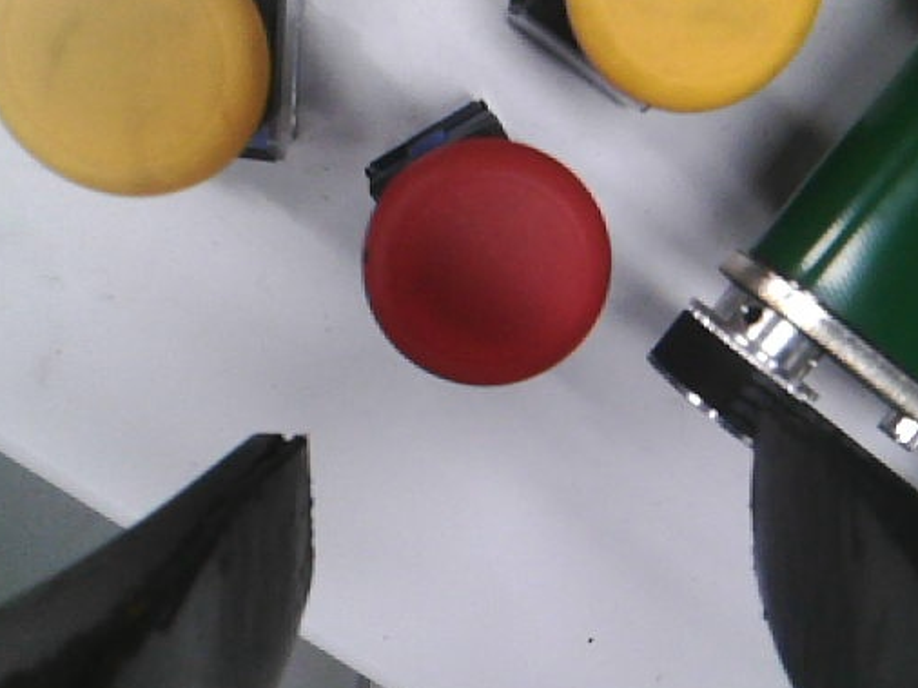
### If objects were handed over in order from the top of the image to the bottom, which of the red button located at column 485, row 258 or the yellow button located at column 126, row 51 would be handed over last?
the red button

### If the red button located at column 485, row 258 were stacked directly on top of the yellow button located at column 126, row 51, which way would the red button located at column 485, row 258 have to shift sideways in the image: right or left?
left

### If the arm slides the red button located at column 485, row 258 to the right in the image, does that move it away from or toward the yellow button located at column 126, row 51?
away from

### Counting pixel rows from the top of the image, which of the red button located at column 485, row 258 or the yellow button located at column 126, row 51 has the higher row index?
the red button

